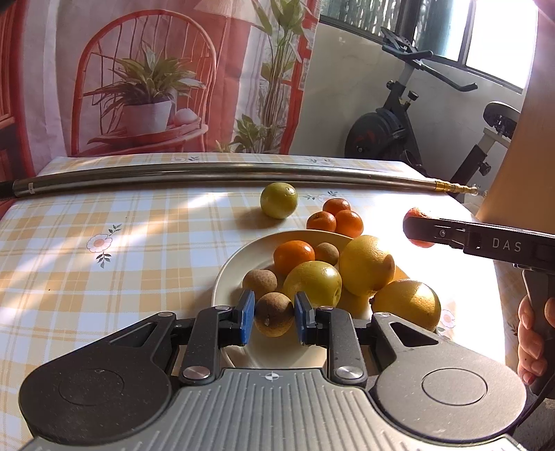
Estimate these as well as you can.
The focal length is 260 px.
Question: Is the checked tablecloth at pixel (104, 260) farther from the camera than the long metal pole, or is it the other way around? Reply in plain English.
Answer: Looks like the long metal pole.

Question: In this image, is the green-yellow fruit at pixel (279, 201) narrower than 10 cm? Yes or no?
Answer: Yes.

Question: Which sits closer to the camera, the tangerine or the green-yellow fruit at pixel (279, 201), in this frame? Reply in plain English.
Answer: The tangerine, I think.

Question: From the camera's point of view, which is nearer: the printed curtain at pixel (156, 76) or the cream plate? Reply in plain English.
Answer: The cream plate, by the look of it.

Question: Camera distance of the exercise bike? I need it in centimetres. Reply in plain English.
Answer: Estimated at 112.4 cm.

